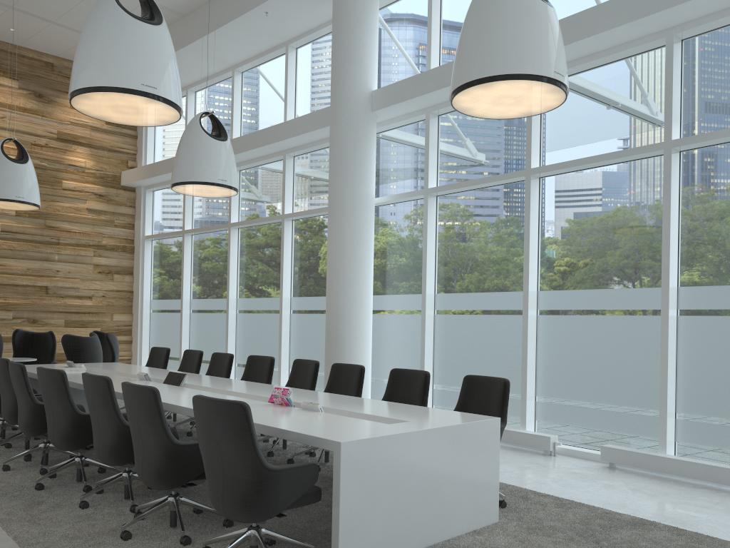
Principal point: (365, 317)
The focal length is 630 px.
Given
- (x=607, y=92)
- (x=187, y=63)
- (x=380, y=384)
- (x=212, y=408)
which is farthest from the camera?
(x=187, y=63)

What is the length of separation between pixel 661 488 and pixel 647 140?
3410mm

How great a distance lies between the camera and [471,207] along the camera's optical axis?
8.10m

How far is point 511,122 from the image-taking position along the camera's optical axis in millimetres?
7675

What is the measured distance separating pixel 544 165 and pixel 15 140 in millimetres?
8028

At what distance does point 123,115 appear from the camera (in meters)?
5.35

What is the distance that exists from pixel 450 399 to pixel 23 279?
30.1 ft

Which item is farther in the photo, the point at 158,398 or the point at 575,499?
the point at 575,499

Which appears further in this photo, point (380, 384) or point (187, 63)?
point (187, 63)

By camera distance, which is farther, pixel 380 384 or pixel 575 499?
pixel 380 384

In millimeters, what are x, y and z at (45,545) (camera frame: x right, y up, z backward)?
(-1908, -1358, -3773)

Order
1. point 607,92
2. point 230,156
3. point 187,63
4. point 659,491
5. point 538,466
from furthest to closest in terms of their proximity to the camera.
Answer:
point 187,63 > point 230,156 > point 607,92 > point 538,466 > point 659,491

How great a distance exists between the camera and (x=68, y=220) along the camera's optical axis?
1310cm

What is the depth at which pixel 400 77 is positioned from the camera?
358 inches

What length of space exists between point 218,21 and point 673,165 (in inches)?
301

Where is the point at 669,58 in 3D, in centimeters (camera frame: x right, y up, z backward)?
(294, 250, -609)

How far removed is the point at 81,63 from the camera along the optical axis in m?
4.85

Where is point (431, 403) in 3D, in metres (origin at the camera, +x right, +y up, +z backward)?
(0.90, -1.15, -8.52)

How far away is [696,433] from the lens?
5.99 m

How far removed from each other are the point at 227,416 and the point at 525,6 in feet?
11.4

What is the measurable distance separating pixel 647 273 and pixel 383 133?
4.51 m

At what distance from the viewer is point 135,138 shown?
14.0 metres

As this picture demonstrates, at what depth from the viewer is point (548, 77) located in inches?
174
